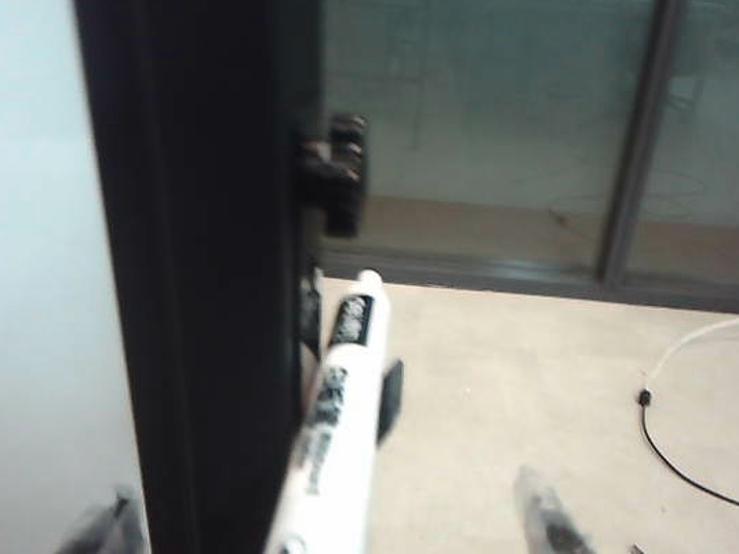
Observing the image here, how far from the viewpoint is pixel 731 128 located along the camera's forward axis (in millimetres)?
1618

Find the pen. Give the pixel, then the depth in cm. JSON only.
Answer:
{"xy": [331, 449], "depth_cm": 10.8}

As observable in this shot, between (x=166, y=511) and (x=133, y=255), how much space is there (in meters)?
0.061

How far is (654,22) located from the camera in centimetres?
151.7

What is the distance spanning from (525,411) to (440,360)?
10.10 inches

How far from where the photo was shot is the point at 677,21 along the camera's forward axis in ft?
4.886

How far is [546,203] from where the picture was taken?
69.96 inches

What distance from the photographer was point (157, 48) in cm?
8.6

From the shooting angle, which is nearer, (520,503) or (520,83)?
(520,503)

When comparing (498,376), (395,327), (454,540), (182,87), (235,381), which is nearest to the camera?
(182,87)

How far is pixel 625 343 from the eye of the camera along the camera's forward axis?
169.3 cm

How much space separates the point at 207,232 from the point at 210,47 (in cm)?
2.7

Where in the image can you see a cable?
(669,466)

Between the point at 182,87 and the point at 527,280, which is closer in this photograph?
the point at 182,87

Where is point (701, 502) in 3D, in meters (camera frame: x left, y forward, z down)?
(-0.636, 1.196, 0.433)

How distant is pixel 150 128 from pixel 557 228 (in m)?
1.817

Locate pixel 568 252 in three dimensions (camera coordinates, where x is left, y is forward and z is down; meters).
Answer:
(-0.593, 1.847, -0.072)

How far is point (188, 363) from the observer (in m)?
0.110

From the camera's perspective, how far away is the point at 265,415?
11.3 centimetres
